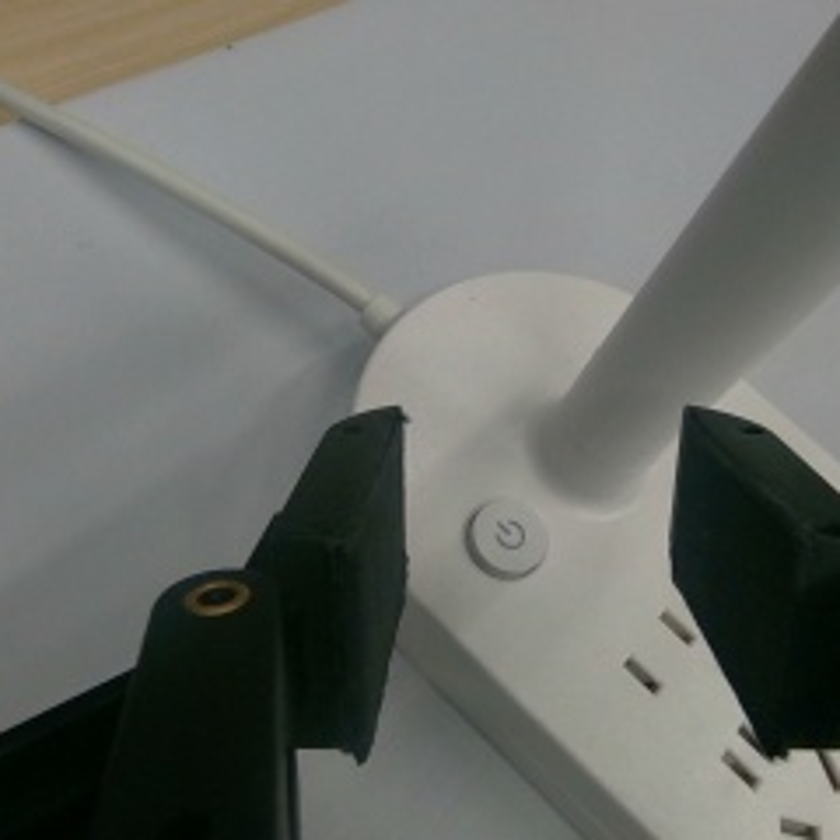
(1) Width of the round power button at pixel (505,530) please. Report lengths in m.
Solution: 0.015 meters
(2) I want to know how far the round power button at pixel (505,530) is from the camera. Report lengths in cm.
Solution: 14.9 centimeters
